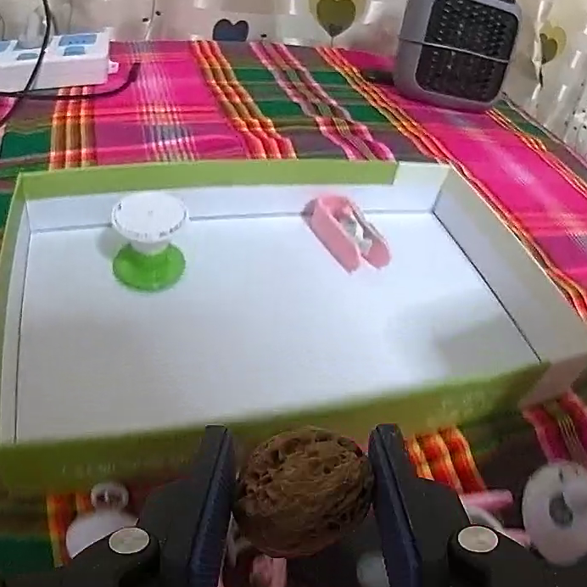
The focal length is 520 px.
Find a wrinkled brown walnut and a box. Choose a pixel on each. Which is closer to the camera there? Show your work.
Wrinkled brown walnut: at (307, 487), depth ≈ 10.1 cm
Box: at (104, 380), depth ≈ 18.9 cm
Comparison: 10.1 < 18.9
Closer to the camera: wrinkled brown walnut
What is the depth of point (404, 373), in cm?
22.0
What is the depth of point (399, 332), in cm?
23.7
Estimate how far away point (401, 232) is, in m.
0.292
